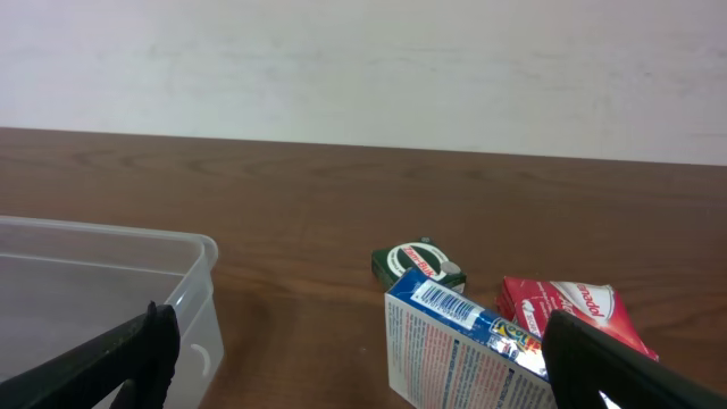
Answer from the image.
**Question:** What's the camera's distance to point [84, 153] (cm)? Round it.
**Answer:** Point [84, 153] sits 60 centimetres from the camera.

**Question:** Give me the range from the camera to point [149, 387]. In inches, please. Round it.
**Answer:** From the viewpoint of this photo, point [149, 387] is 3 inches away.

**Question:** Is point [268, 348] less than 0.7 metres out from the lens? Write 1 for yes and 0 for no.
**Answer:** 1

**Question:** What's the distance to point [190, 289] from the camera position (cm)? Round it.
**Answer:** Measured from the camera, point [190, 289] is 22 centimetres away.

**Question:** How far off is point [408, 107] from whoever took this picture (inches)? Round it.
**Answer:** Point [408, 107] is at a depth of 22 inches.

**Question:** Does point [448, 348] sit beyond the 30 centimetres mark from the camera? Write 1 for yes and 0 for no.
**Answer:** 0

